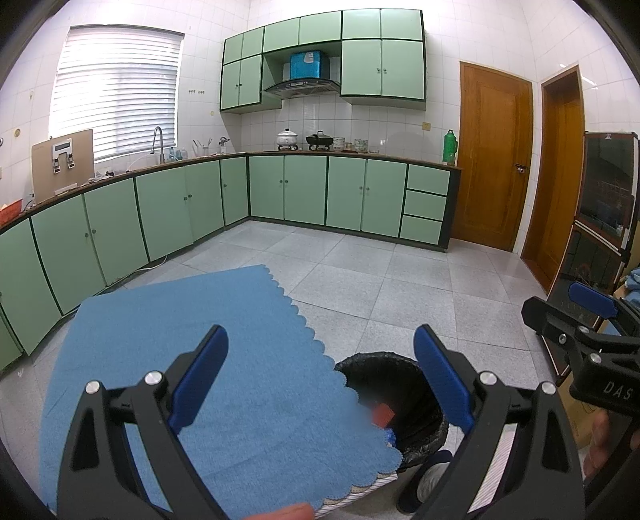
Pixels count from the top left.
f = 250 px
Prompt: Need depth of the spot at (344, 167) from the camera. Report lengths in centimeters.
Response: 214 cm or so.

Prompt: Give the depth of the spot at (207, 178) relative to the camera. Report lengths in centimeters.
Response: Close to 201 cm.

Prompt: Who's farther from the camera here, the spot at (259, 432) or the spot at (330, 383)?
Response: Probably the spot at (330, 383).

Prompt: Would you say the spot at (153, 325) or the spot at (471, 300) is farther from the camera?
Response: The spot at (471, 300).

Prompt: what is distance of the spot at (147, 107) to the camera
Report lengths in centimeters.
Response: About 155 cm from the camera.

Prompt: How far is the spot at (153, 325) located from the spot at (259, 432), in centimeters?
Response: About 32 cm.

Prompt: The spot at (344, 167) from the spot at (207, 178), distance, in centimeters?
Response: It comes to 128 cm.

